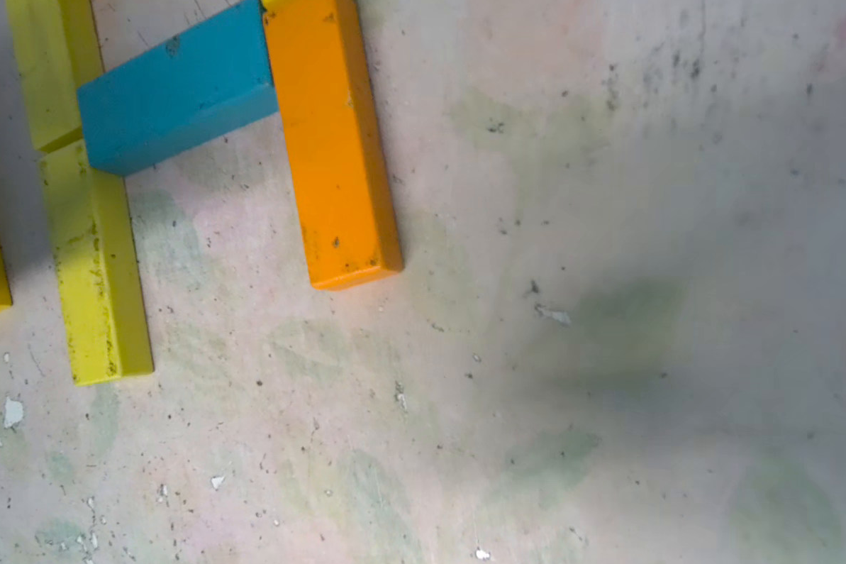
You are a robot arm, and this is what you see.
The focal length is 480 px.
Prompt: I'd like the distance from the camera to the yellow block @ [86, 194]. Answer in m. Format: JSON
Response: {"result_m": 0.193}

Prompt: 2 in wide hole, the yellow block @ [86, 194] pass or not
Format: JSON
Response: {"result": true}

